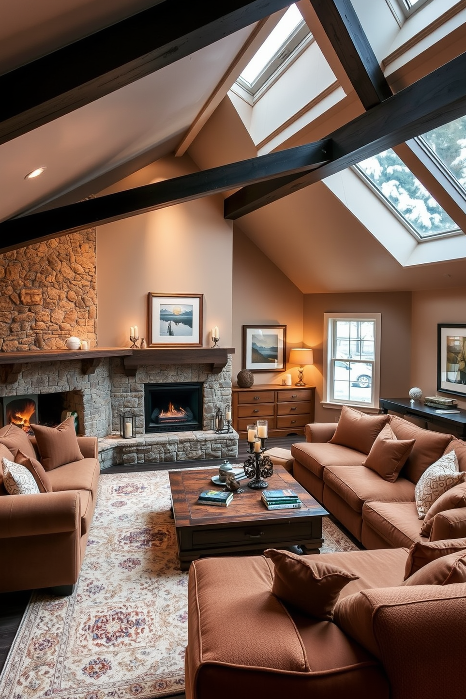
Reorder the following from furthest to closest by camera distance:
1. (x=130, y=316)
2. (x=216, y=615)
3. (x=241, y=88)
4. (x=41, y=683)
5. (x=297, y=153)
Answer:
1. (x=130, y=316)
2. (x=241, y=88)
3. (x=297, y=153)
4. (x=41, y=683)
5. (x=216, y=615)

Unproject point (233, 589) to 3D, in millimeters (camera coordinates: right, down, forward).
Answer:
(0, 1089, 2161)

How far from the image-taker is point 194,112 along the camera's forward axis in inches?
194

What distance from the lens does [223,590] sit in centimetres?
215

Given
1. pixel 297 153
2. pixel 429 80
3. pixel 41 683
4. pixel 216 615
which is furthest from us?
pixel 297 153

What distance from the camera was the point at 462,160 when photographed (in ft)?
13.4

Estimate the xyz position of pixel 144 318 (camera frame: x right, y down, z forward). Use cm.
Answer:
(-116, -40, 624)

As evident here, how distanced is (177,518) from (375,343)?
14.9ft

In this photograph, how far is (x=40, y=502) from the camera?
117 inches

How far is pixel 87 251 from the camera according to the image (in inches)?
232

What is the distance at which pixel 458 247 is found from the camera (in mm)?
5019

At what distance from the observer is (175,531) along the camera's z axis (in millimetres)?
4043

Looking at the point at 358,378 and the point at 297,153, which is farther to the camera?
the point at 358,378

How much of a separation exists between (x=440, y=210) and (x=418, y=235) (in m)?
0.56

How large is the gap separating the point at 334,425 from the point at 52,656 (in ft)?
11.4

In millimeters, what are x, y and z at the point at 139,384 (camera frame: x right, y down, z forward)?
(-1228, 461, 6258)

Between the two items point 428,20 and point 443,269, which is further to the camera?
point 443,269

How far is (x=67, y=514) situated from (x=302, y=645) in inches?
71.0

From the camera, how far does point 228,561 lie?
2505mm

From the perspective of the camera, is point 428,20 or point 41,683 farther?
point 428,20

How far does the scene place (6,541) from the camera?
2.99 metres

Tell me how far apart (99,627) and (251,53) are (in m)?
4.26

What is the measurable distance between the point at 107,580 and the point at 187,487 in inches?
37.7
